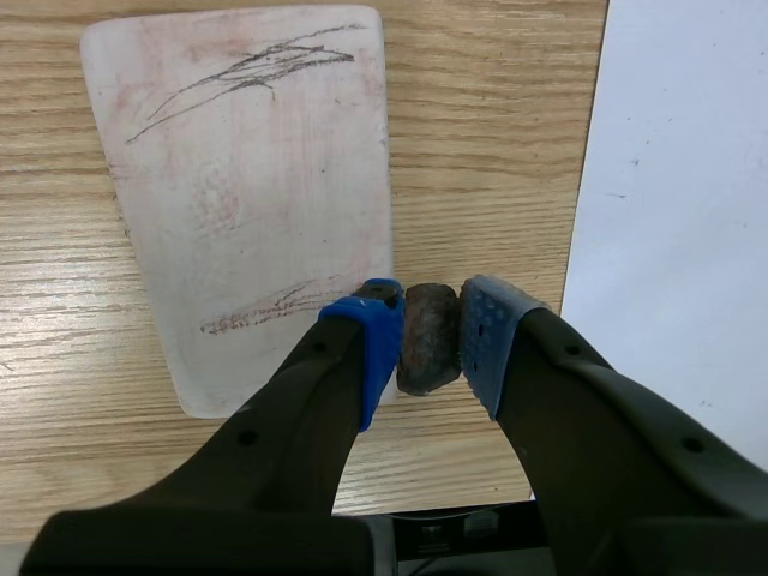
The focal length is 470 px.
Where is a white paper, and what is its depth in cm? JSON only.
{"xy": [672, 216], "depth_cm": 12.3}
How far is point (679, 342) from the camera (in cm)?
14.2
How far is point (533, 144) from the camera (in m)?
0.113
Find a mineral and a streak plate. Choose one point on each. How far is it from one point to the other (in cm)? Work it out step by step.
Mineral: pixel (426, 353), depth ≈ 13.1 cm
Streak plate: pixel (241, 180), depth ≈ 9.8 cm
Difference across the image ≈ 5.7 cm
Depth difference = 13.1 − 9.8 = 3.3 cm
Straight-line distance = √(difference across the image² + depth difference²) = √(5.7² + 3.3²) = 6.6 cm
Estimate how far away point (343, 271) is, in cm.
11.0
